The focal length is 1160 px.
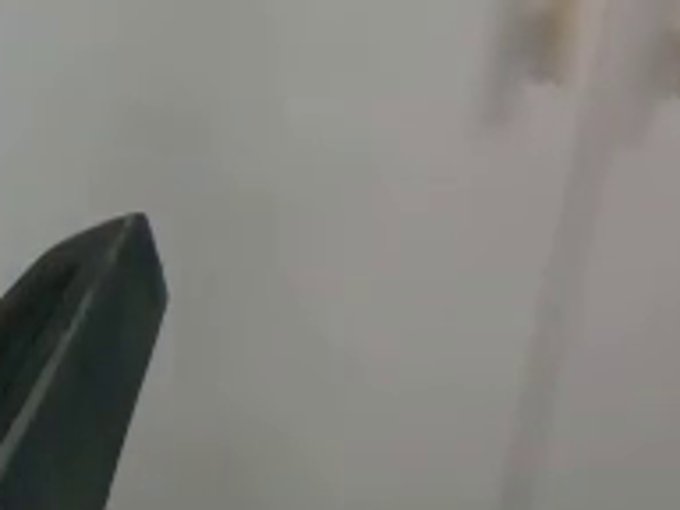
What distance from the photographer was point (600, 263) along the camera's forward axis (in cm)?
72.9

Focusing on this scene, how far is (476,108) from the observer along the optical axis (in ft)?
2.19

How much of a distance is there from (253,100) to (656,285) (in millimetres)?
285

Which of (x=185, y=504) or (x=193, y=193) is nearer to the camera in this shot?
(x=193, y=193)

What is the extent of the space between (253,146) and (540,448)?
1.024ft

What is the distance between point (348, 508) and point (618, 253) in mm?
286

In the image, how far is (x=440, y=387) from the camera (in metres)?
0.79

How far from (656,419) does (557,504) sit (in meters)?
0.11

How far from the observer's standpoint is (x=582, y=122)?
672 mm

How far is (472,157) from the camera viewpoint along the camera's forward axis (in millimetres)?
686

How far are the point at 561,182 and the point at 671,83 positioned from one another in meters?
0.09

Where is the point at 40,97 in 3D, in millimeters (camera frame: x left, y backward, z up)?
(160, -669, 86)

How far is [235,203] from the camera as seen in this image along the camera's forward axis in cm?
70.5

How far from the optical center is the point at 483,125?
673 millimetres

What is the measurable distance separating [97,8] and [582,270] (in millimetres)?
329

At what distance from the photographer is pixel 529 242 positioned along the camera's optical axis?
721 mm

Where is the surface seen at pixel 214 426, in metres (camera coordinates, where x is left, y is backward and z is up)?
(0.081, -0.807, -0.118)

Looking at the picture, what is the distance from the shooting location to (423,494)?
85.0 cm

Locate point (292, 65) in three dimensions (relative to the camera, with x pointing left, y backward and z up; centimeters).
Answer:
(2.3, -65.5, 10.5)
